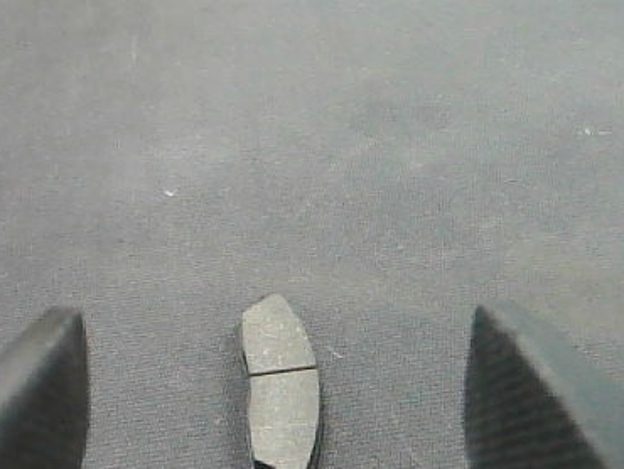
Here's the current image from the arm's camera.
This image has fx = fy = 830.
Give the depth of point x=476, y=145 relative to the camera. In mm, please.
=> around 542 mm
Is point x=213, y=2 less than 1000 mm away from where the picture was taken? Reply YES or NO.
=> YES
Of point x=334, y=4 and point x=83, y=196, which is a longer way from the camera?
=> point x=334, y=4
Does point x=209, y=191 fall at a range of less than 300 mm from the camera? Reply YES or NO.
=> NO
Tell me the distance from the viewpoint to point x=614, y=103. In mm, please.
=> around 575 mm
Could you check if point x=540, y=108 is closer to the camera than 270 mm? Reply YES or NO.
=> NO
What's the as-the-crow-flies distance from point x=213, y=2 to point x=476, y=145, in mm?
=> around 283 mm
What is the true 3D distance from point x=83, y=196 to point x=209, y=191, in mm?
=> around 78 mm
